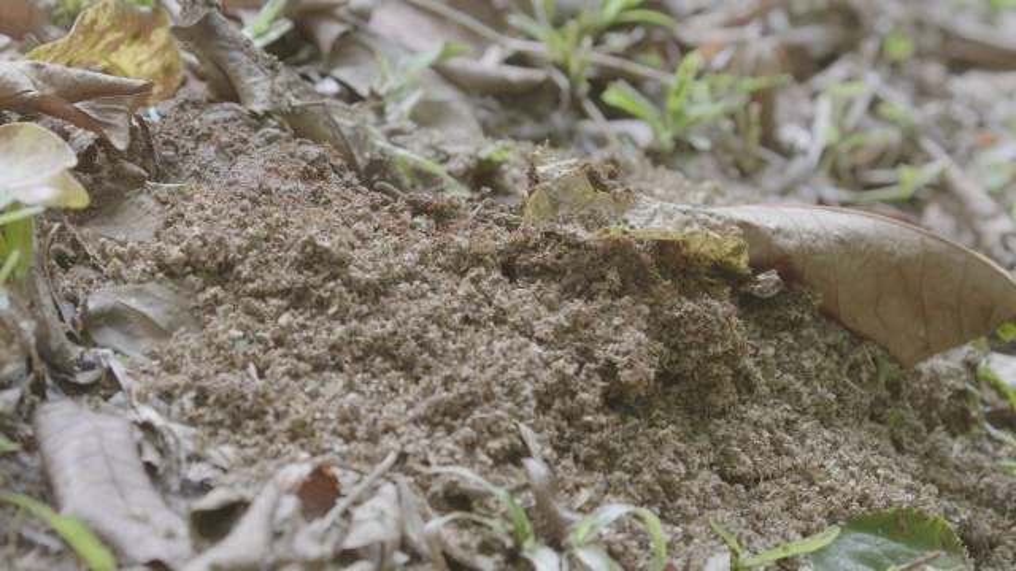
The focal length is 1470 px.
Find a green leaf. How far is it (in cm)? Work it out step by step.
Location: (505, 502)
Edges: (446, 467), (535, 538)
Span in pixels = sqrt((535 - 446)^2 + (538 - 467)^2) = 114 px
True span ≈ 2.5 cm
Distance = focal length * true span / span in pixels = 1470 * 2.5 / 114 = 32.2 cm
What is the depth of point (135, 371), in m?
0.335
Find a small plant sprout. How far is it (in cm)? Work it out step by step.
Location: (686, 102)
Edges: (604, 102), (785, 81)
Span in pixels = sqrt((785 - 604)^2 + (102 - 81)^2) = 182 px
True span ≈ 6.7 cm
Distance = focal length * true span / span in pixels = 1470 * 6.7 / 182 = 54.1 cm
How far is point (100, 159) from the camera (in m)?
0.381
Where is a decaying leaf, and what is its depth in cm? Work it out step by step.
Location: (624, 213)
Edges: (537, 186), (746, 252)
Span in pixels = sqrt((746 - 537)^2 + (252 - 186)^2) = 219 px
True span ≈ 5.7 cm
Distance = focal length * true span / span in pixels = 1470 * 5.7 / 219 = 38.3 cm
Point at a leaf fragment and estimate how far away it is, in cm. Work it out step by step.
Location: (137, 316)
Edges: (83, 321), (189, 311)
Span in pixels = sqrt((189 - 83)^2 + (321 - 311)^2) = 106 px
True span ≈ 2.5 cm
Distance = focal length * true span / span in pixels = 1470 * 2.5 / 106 = 34.7 cm
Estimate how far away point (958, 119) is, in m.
0.669
